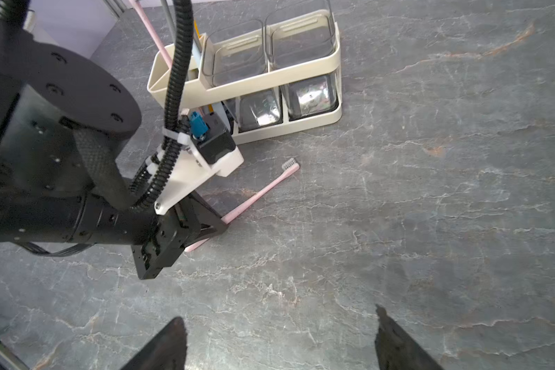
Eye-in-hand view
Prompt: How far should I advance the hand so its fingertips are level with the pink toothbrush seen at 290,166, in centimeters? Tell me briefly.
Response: That'd be 24.6 cm.

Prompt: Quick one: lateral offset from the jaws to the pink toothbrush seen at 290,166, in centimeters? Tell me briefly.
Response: Close to 1.3 cm to the right.

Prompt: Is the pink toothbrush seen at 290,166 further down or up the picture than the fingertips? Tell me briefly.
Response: In the picture, the pink toothbrush seen at 290,166 appears further up.

